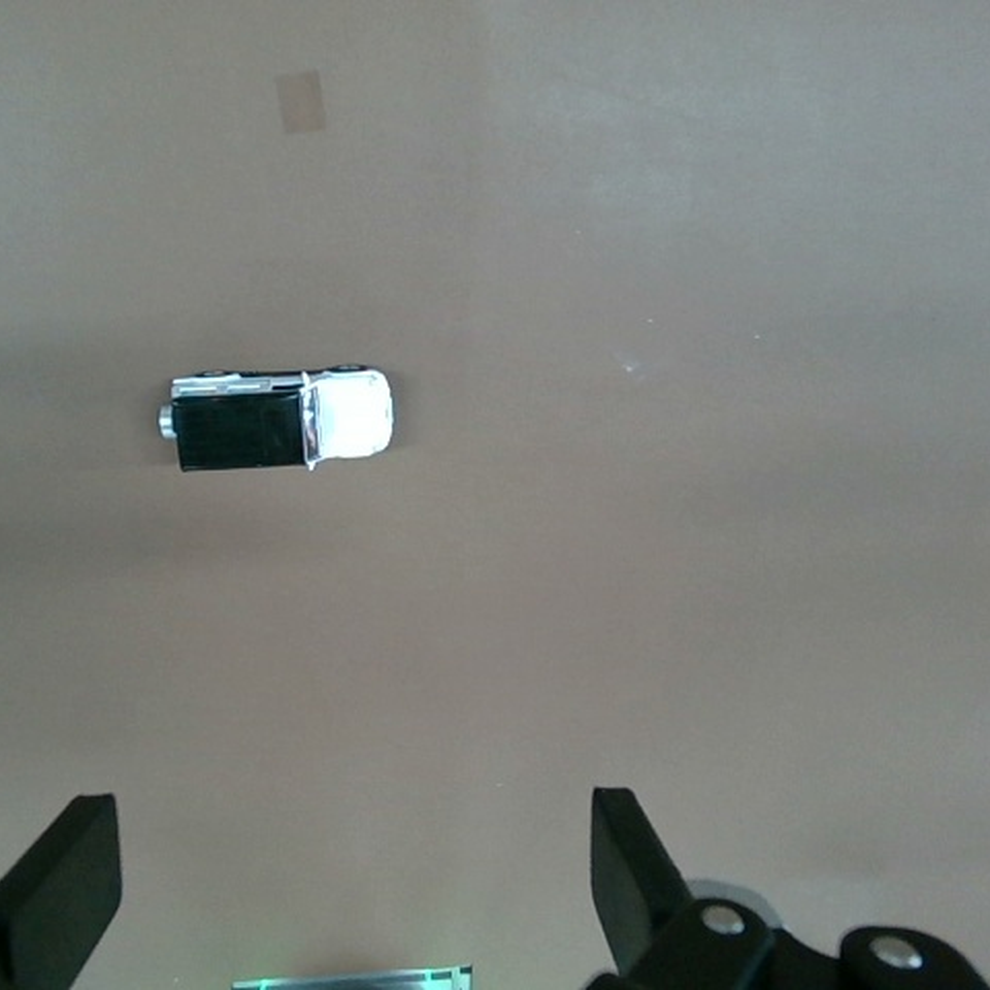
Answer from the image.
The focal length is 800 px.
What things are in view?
A white and black toy car, a small brown square patch, black gripper fingers, and part of a shiny greenish object at the bottom edge.
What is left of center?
A white and black toy car
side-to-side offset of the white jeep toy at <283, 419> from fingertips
6.2 centimeters left
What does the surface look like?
It is a plain, flat, grayish-brown surface with a few small marks.
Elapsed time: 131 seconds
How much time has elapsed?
131 seconds have elapsed.
